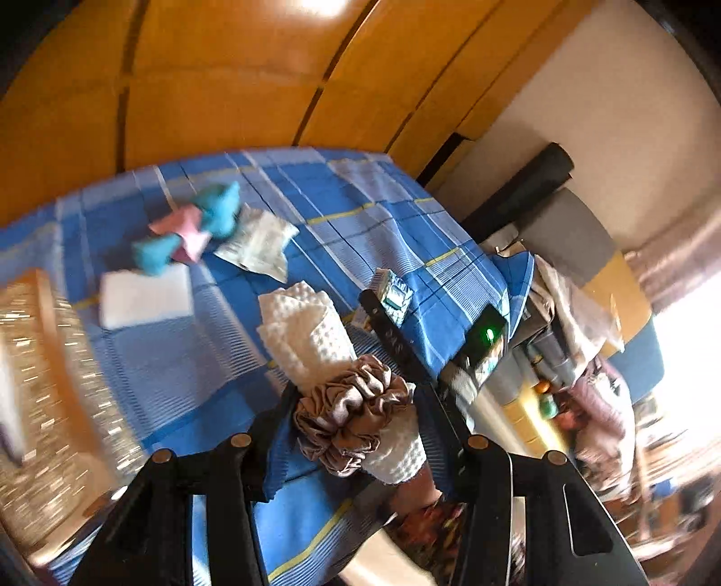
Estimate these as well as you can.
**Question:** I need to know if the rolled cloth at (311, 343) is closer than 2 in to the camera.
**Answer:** no

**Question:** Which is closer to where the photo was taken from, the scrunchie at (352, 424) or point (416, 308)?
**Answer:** the scrunchie at (352, 424)

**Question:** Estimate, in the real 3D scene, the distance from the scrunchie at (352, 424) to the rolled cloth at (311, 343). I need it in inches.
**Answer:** about 1.4 in

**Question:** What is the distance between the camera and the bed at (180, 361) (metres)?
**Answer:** about 0.215 m

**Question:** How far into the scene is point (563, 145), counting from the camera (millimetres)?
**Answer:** about 893 mm

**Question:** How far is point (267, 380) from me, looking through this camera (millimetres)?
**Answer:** about 249 mm

